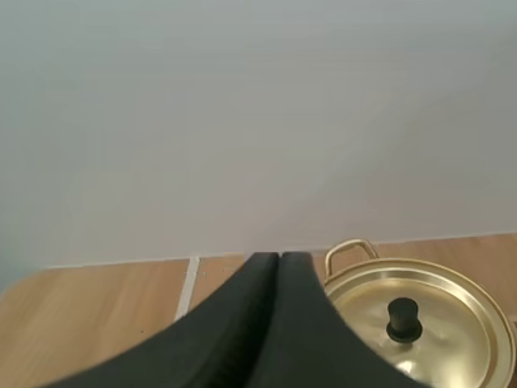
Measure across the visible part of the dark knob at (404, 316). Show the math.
Real span ≈ 3.3 cm
Edges: (404, 297), (404, 342)
Apparent span = 342 − 297 = 45 px
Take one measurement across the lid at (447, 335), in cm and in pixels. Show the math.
Real span ≈ 15.7 cm
Edges: (360, 264), (508, 385)
Apparent span = √((508 − 360)² + (385 − 264)²) = 191 px
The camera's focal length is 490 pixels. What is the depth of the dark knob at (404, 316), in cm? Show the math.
Distance from the camera = focal length × real span / apparent span = 490 × 3.3 / 45 = 35.9 cm
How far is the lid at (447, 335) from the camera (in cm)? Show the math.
Distance from the camera = focal length × real span / apparent span = 490 × 15.7 / 191 = 40.3 cm
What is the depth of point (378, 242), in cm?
60.3
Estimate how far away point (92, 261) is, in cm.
59.7
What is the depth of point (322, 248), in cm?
60.3
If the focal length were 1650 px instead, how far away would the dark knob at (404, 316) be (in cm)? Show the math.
Distance from the camera = focal length × real span / apparent span = 1650 × 3.3 / 45 = 121.0 cm
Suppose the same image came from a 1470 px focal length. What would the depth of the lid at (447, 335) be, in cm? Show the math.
Distance from the camera = focal length × real span / apparent span = 1470 × 15.7 / 191 = 120.8 cm
